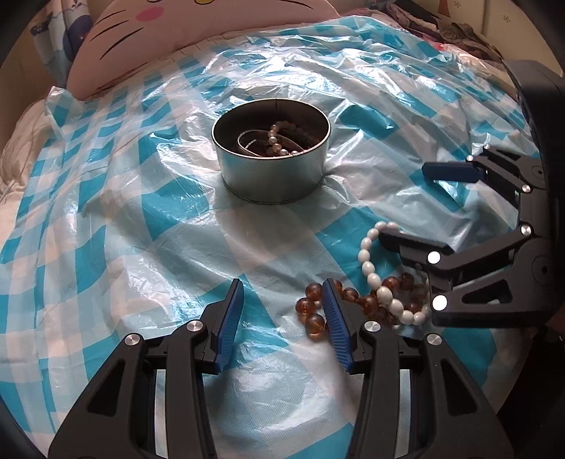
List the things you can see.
Metal tin, brown and white beads, checked plastic sheet, pink pillow, black grippers
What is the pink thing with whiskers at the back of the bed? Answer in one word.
Pillow
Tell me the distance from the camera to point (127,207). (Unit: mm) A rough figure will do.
164
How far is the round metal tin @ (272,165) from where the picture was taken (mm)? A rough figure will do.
143
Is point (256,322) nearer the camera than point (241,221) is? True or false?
True.
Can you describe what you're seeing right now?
Black grippers reach over a bed covered with a blue and white checked plastic sheet, where brown and white beads lie near a round metal tin with more beads inside.
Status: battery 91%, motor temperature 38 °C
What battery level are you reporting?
91%
